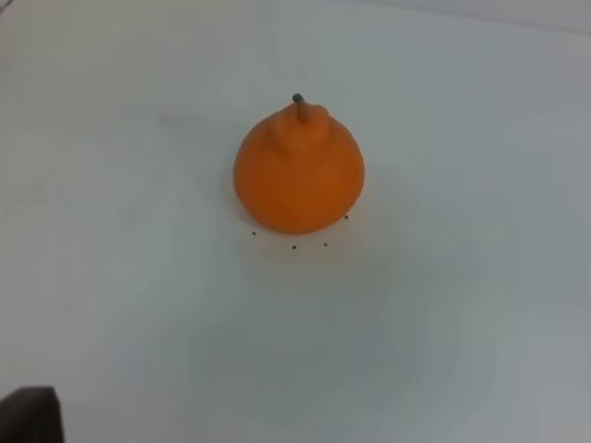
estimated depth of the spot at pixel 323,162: 18 inches.
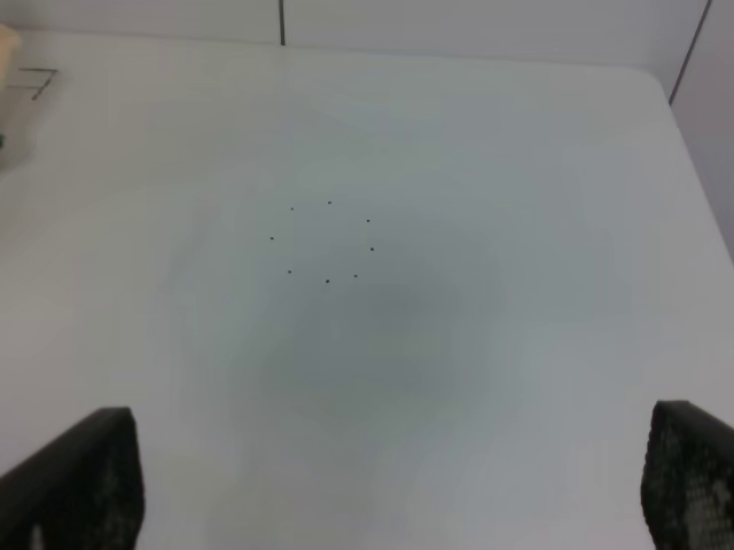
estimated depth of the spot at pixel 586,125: 23 inches.
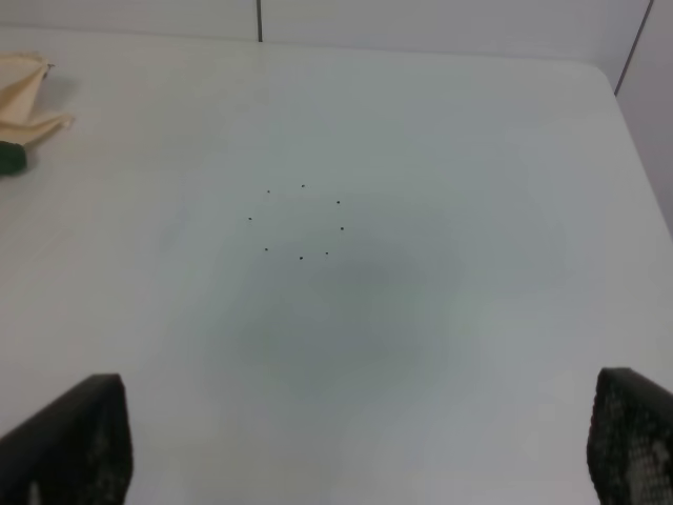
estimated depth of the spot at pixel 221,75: 25 inches.
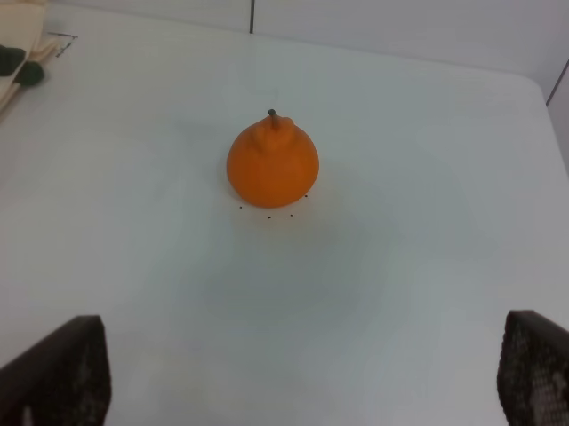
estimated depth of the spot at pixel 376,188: 20 inches.
